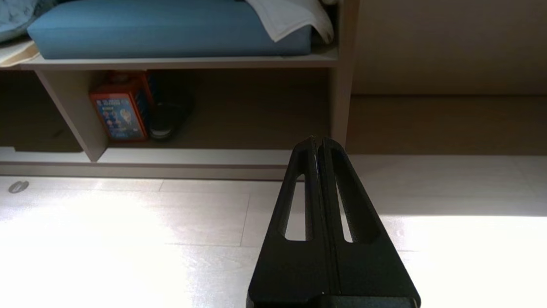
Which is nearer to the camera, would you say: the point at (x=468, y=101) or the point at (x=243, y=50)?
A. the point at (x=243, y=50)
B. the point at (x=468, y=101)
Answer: A. the point at (x=243, y=50)
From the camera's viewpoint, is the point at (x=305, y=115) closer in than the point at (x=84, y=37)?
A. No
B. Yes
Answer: A. No
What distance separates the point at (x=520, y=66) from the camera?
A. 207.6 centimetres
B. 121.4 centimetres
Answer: B. 121.4 centimetres
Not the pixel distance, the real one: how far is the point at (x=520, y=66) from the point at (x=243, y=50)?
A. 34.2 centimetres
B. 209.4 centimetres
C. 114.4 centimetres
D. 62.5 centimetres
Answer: C. 114.4 centimetres
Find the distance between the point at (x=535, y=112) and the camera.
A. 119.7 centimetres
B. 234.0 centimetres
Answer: A. 119.7 centimetres
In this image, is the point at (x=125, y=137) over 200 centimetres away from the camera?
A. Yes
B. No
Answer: B. No
